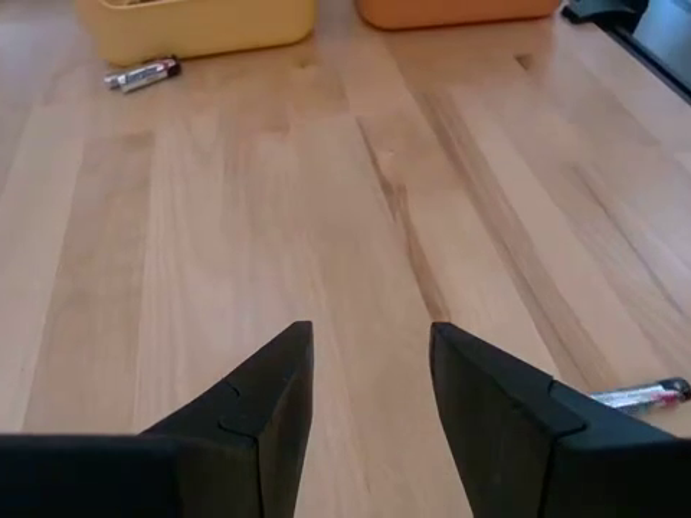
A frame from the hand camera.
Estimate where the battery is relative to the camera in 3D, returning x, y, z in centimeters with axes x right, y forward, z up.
13.1, 19.6, -5.6
